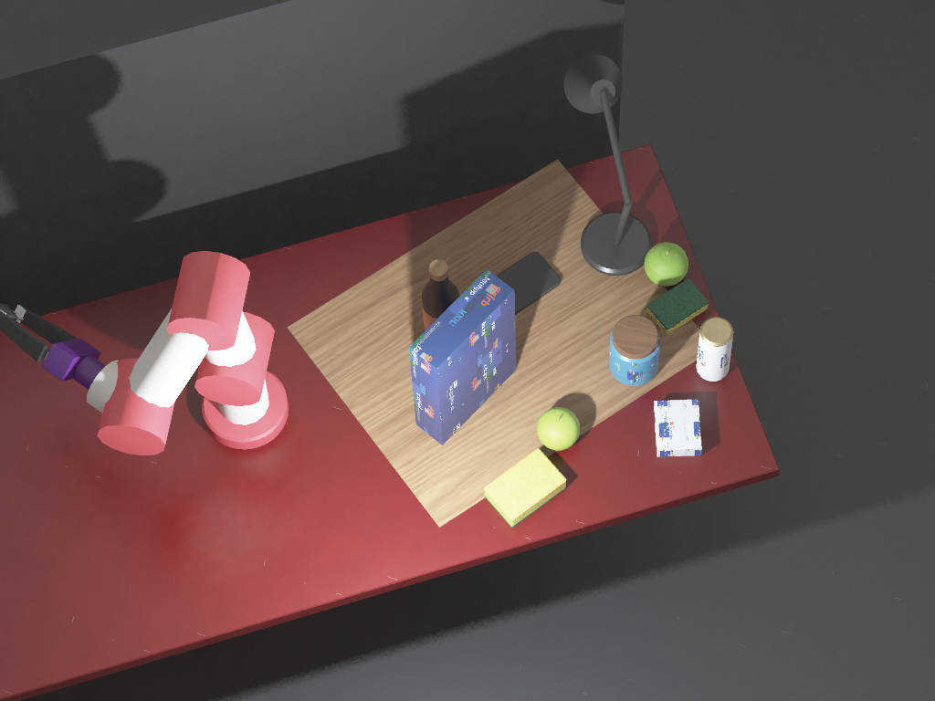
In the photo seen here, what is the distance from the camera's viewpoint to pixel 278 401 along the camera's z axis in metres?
4.685

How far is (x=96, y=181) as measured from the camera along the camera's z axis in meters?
4.848

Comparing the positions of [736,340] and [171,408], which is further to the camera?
[736,340]

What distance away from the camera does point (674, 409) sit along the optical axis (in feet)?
15.320

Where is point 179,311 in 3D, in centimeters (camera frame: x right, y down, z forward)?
(-42.8, -5.8, 432.6)

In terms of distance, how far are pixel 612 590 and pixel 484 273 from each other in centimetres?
93.0

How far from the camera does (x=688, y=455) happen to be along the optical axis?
465.9 centimetres

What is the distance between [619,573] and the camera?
17.169ft

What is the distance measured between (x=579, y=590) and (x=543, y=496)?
656mm

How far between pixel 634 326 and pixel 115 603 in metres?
0.930

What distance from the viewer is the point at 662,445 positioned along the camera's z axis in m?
4.641

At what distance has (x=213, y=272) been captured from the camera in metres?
4.344

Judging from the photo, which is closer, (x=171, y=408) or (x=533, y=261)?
(x=171, y=408)

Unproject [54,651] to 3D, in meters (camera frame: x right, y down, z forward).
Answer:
(-0.643, 0.468, 4.538)

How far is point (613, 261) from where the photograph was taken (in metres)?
4.804

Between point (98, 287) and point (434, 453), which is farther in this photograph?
point (98, 287)

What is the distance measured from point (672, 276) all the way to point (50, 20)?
1651 millimetres
